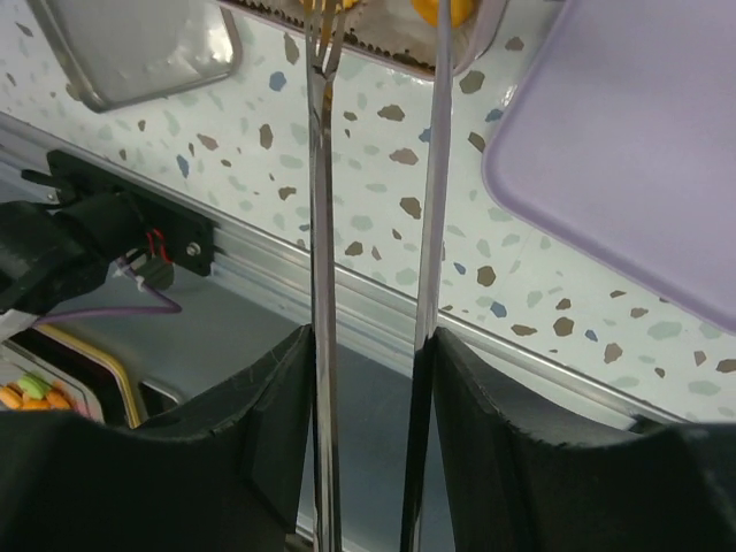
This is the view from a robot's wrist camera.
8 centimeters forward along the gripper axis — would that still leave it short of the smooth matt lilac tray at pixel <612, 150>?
Yes.
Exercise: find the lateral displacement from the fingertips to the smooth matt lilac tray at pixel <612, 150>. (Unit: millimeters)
Probably 139 millimeters right.
